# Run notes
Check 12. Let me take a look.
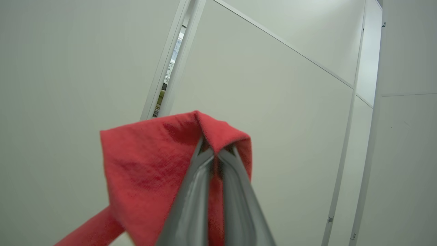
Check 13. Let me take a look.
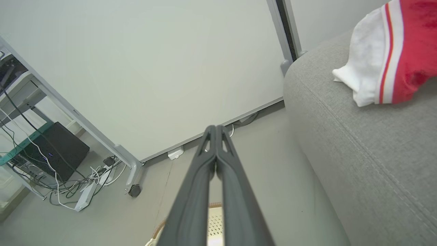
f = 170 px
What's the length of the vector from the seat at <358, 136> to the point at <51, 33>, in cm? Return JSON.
{"estimate_cm": 96.7}

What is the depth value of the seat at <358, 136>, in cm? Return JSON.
{"estimate_cm": 20.8}

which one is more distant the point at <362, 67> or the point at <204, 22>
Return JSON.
{"estimate": "point at <204, 22>"}

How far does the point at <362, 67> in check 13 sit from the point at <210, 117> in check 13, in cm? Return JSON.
{"estimate_cm": 65.5}

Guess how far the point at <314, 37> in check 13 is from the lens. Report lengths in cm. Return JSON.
{"estimate_cm": 63.8}

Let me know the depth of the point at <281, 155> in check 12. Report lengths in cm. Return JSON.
{"estimate_cm": 75.0}

